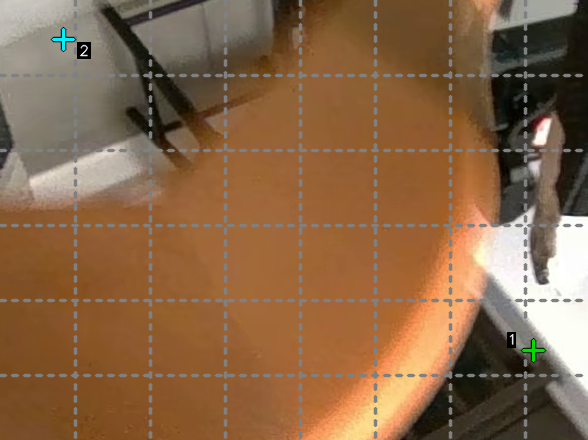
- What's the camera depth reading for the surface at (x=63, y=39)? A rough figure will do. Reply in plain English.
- 1.7 metres, roughly.
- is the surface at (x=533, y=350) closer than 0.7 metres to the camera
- no
